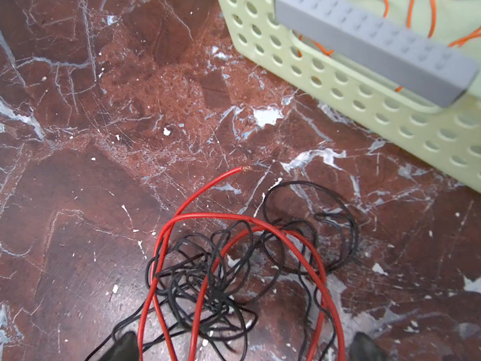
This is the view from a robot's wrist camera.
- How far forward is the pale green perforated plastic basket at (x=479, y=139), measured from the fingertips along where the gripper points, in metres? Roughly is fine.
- About 0.05 metres.
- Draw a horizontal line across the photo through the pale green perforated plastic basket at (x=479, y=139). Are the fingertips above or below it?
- Below.
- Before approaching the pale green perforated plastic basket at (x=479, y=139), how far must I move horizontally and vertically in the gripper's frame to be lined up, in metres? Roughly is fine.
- Right by 0.11 metres; up by 0.06 metres.
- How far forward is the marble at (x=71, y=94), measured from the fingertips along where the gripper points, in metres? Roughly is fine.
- About 0.18 metres.
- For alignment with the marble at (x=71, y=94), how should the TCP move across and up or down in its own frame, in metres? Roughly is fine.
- Left by 0.15 metres; up by 0.06 metres.
